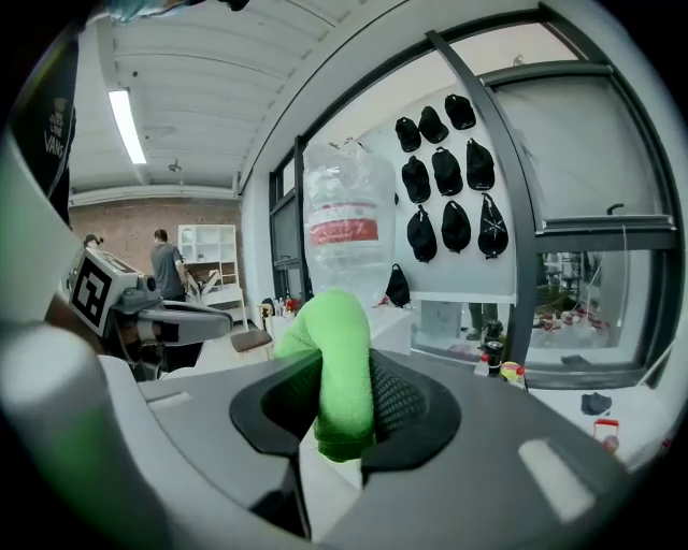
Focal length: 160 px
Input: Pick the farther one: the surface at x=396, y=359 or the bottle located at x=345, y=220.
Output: bottle located at x=345, y=220
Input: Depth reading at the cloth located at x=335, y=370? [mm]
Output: 86
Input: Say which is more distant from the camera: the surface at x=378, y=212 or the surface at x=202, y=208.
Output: surface at x=202, y=208
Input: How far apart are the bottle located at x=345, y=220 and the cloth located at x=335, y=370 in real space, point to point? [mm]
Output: 350
